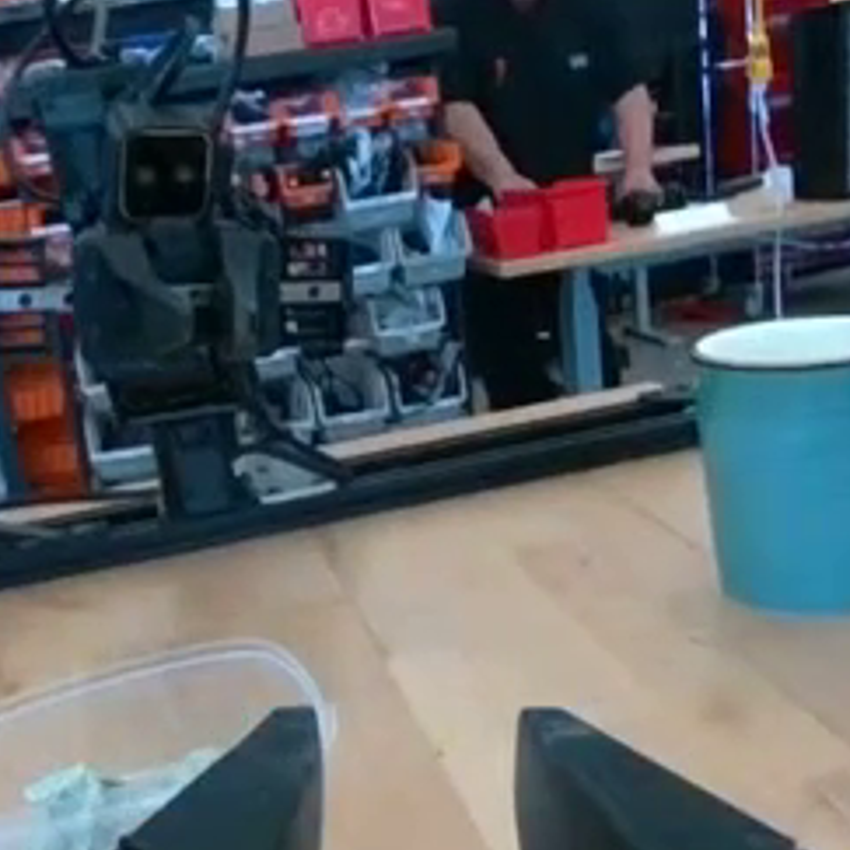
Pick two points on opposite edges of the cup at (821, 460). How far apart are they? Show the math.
True span ~ 13.0 cm
Opposite edges: (816, 321), (828, 615)
Span in the image = sqrt((828 - 816)**2 + (615 - 321)**2) = 294 px
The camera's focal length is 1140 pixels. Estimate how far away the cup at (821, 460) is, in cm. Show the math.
Depth = focal length * true span / span in the image = 1140 * 13.0 / 294 = 50.4 cm
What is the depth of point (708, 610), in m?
0.527
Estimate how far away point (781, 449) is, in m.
0.485
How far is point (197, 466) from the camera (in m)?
0.713
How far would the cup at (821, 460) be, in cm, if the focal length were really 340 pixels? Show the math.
Depth = focal length * true span / span in the image = 340 * 13.0 / 294 = 15.0 cm
